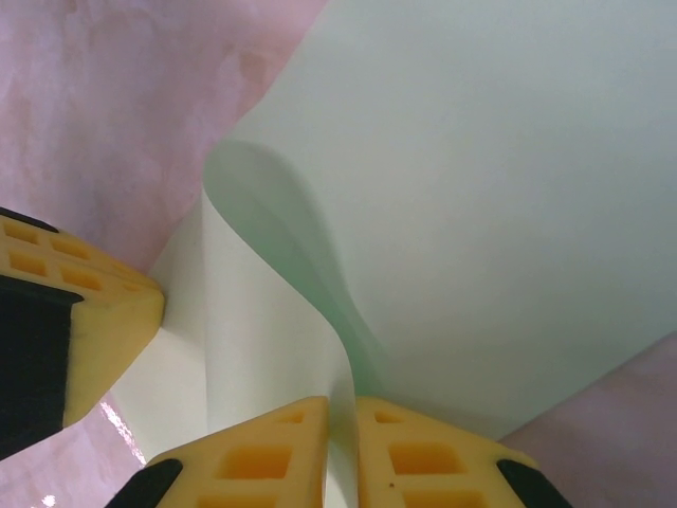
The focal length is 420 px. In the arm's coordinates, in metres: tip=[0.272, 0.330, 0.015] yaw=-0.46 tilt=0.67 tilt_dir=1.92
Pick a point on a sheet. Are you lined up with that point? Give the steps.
Sheet: at (286, 318)
Going straight down, the gripper lands at: (341, 415)
Error right in the image ≈ -0.015 m
Error up in the image ≈ 0.021 m
Image right, in the arm's axes = (cos(yaw), sin(yaw)) = (cos(-0.46), sin(-0.46)) = (0.896, -0.444)
Image up, in the arm's axes = (-sin(yaw), cos(yaw)) = (0.444, 0.896)
Move = error right × image right + error up × image up = -0.015 × (0.896, -0.444) + 0.021 × (0.444, 0.896) = (-0.004, 0.025) m
Goal = tip + move = (0.272, 0.330) + (-0.004, 0.025) = (0.268, 0.355) m
Distance to move = √((-0.004)² + 0.025²) = 0.025 m
Lined up (within 0.02 m)? 0.025 ≥ 0.02, so no
